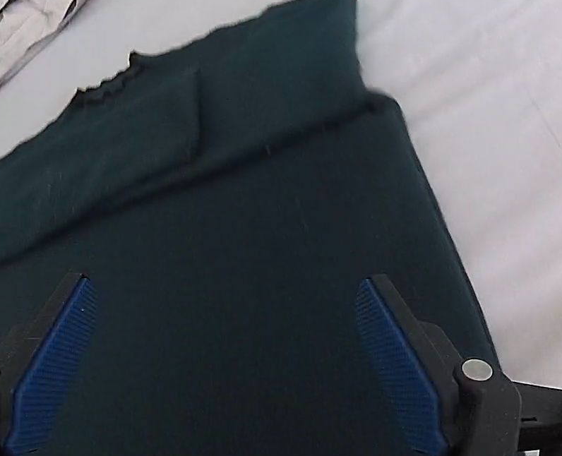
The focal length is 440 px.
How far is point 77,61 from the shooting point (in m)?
0.542

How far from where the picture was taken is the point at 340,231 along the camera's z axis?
0.218 m

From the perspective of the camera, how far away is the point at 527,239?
175 mm

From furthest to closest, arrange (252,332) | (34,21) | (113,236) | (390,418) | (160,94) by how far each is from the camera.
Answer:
(34,21)
(160,94)
(113,236)
(252,332)
(390,418)

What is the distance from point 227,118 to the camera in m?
0.300

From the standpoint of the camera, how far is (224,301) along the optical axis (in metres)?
0.220

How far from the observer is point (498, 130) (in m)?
0.211

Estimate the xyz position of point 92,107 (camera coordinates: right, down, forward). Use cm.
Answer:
(-19.4, -12.2, 41.2)

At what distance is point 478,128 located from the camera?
0.218 meters

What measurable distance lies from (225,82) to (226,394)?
23.6 centimetres

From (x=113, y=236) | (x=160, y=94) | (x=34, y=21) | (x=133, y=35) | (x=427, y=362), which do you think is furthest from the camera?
(x=34, y=21)

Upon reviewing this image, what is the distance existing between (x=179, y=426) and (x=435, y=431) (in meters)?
0.151

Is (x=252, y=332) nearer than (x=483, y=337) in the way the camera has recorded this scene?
No

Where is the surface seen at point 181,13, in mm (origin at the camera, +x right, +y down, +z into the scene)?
(-116, -253, 470)

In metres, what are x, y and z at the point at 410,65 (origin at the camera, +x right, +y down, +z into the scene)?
(0.087, -0.103, 0.265)

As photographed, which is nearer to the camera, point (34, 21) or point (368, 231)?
point (368, 231)

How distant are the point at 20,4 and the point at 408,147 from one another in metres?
0.786

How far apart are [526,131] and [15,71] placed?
83.4 cm

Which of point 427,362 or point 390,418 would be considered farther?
point 390,418

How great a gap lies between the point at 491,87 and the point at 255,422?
0.710 ft

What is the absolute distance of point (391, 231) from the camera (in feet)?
0.677

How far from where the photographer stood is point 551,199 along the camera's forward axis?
0.589 ft

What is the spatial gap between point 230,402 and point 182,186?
14.5 cm
